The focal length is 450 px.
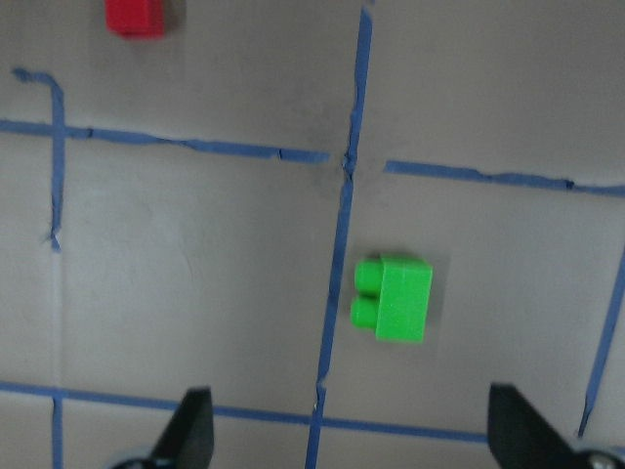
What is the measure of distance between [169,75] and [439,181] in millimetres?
235

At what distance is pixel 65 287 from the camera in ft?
1.318

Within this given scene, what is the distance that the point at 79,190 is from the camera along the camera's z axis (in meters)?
0.383

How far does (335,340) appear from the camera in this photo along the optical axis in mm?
407

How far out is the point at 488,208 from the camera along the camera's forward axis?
378 millimetres

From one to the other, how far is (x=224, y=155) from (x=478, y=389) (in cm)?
30.6

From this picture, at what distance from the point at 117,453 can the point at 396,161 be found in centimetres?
37.8

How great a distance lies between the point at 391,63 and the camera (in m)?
0.356

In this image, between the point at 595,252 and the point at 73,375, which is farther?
the point at 73,375

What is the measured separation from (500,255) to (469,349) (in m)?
0.089

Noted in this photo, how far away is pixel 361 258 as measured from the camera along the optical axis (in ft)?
1.282

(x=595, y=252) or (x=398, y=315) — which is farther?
(x=595, y=252)

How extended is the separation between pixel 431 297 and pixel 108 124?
1.008ft

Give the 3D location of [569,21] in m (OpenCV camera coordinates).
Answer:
(0.196, -0.163, 0.347)

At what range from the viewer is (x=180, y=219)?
0.386 meters

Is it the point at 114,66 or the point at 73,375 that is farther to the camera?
the point at 73,375

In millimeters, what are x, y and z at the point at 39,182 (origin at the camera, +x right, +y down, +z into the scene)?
(-232, -44, 383)

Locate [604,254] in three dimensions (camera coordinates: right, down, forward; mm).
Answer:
(246, 17, 384)

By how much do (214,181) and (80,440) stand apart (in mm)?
285

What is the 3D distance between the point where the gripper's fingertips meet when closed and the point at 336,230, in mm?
234

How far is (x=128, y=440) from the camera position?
0.432m

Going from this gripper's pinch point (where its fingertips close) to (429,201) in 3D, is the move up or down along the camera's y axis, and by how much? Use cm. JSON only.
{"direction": "up", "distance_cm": 8.5}

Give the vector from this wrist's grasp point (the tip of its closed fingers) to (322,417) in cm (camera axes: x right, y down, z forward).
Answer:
(-0.4, 11.3, 26.3)

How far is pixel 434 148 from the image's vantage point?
0.369m

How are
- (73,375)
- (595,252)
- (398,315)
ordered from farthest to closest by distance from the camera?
(73,375) > (595,252) > (398,315)

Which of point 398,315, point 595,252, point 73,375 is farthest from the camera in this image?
point 73,375

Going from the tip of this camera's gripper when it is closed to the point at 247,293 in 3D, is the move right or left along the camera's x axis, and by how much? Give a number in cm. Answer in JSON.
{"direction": "left", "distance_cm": 7.1}
